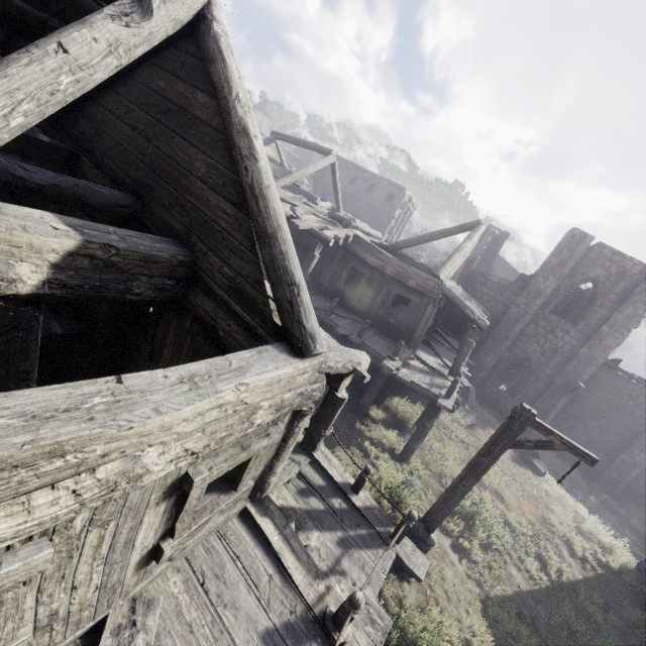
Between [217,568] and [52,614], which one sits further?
[217,568]

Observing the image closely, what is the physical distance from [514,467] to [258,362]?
1631 centimetres

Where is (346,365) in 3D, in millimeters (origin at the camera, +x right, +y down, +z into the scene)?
(368, 666, 5016)

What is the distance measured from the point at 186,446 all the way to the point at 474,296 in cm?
2307

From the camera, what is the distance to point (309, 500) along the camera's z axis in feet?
20.6

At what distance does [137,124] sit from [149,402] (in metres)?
5.46

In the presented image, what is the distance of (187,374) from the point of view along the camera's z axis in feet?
8.75

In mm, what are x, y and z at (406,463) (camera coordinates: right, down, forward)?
(3053, 5163, 11844)

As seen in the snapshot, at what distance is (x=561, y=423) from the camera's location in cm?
2109

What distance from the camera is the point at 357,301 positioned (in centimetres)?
1452

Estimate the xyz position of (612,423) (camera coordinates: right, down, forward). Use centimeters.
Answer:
(1788, 621, 1997)

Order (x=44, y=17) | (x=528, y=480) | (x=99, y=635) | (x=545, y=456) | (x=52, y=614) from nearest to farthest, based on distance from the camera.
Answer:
(x=52, y=614), (x=99, y=635), (x=44, y=17), (x=528, y=480), (x=545, y=456)

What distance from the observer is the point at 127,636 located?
3281 mm

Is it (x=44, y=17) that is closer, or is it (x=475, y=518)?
(x=44, y=17)

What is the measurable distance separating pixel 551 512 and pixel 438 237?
12780mm

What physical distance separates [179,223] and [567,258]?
75.1ft

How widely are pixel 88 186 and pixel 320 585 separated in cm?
691

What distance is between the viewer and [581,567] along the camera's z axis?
11266 mm

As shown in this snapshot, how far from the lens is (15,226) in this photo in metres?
3.08

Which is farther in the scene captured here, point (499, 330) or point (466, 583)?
point (499, 330)

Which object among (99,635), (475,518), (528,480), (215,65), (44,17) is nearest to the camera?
(99,635)

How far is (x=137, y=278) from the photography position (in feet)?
14.0

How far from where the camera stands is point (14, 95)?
2789 millimetres
